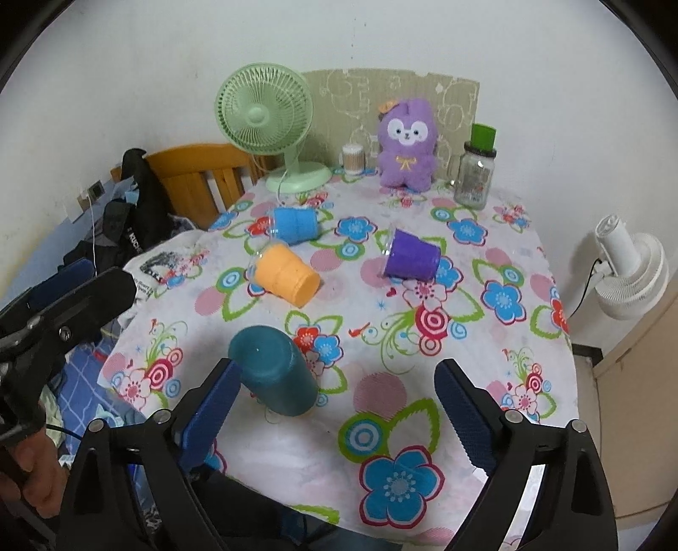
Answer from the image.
**Question:** If the robot clears objects from left to right in the image, which does it pick first, the orange cup at x=286, y=274 or the purple cup at x=413, y=254?
**Answer:** the orange cup

**Question:** After the orange cup at x=286, y=274 and the purple cup at x=413, y=254 trade places, the purple cup at x=413, y=254 ends up on which side of where it started in the image, right or left?
**Answer:** left

